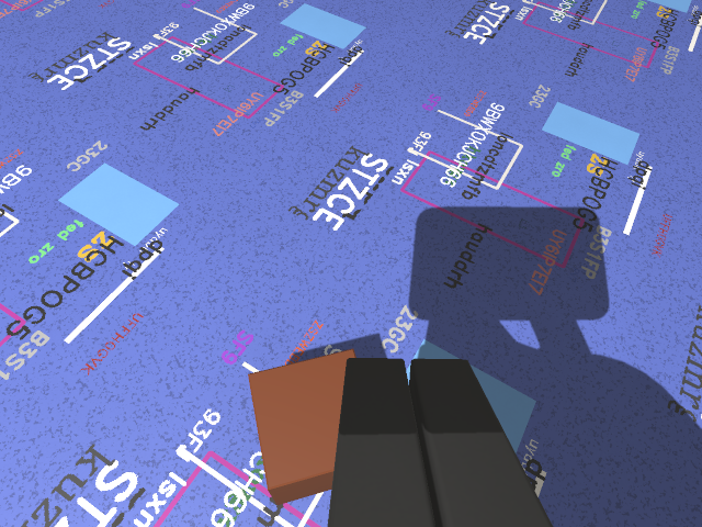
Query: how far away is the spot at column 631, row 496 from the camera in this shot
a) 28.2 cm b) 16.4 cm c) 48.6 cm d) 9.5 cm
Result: b) 16.4 cm
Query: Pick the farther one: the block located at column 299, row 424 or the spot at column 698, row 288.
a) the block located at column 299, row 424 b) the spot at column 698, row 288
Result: b) the spot at column 698, row 288
